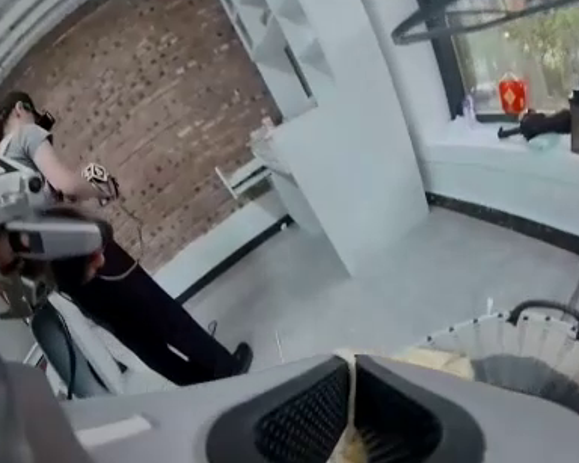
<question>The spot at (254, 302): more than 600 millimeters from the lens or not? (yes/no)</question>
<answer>Yes.</answer>
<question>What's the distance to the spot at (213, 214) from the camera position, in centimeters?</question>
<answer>It's 191 centimeters away.</answer>
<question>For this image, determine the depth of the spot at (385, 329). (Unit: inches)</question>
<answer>It's roughly 30 inches from the lens.</answer>
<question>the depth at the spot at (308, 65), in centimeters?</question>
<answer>It's roughly 99 centimeters from the lens.</answer>
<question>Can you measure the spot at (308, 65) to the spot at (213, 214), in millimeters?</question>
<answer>roughly 1324 millimeters</answer>
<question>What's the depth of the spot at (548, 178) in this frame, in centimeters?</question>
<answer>The depth is 45 centimeters.</answer>
